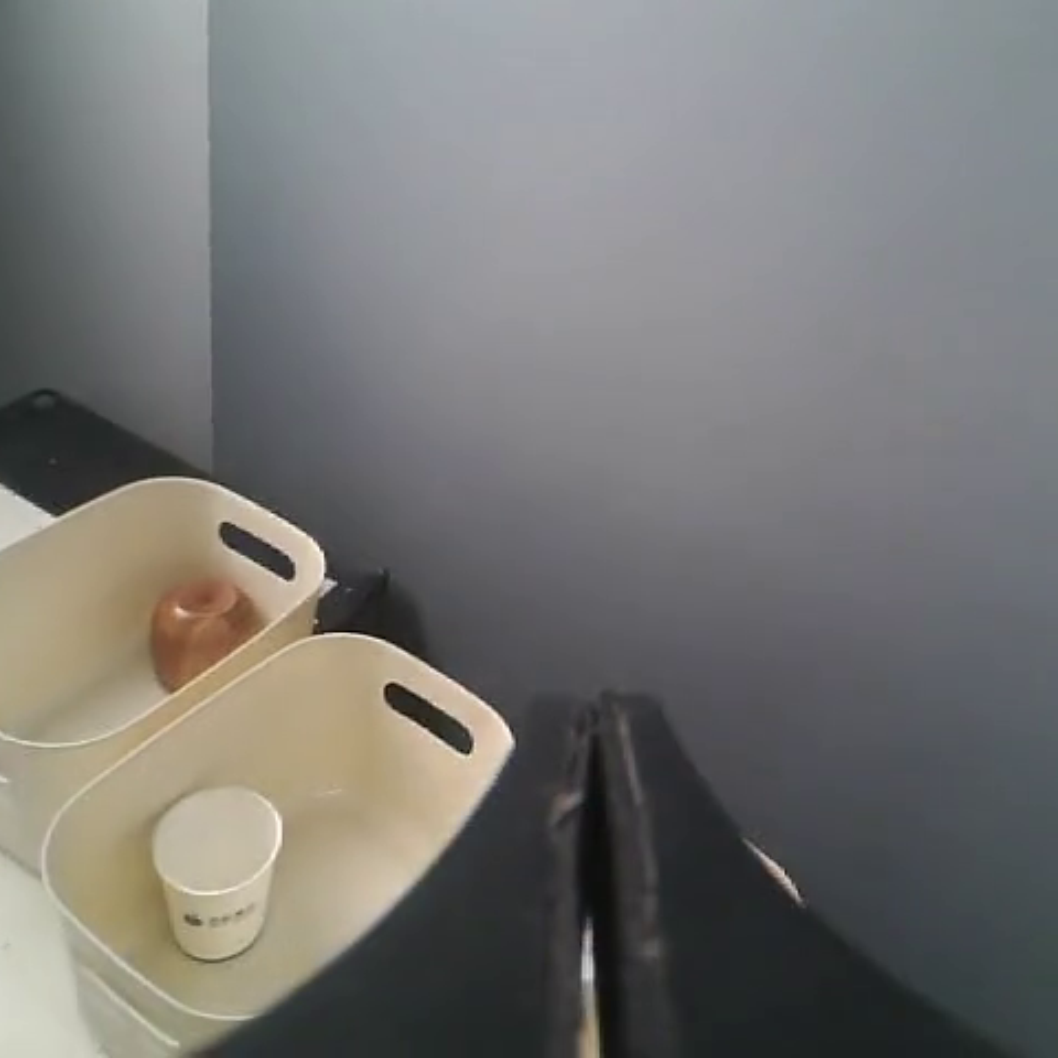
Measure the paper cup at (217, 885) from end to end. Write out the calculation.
Real size ≈ 10.2 cm
Edge pixels: (217, 790), (217, 959)
Apparent size = 959 - 790 = 169 px
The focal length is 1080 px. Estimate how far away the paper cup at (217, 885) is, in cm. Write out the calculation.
Distance from the camera = focal length * real size / apparent size = 1080 * 10.2 / 169 = 65.2 cm
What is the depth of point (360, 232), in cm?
102.7
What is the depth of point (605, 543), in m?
1.024
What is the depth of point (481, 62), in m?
0.861
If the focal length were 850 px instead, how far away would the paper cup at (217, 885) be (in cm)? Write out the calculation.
Distance from the camera = focal length * real size / apparent size = 850 * 10.2 / 169 = 51.3 cm
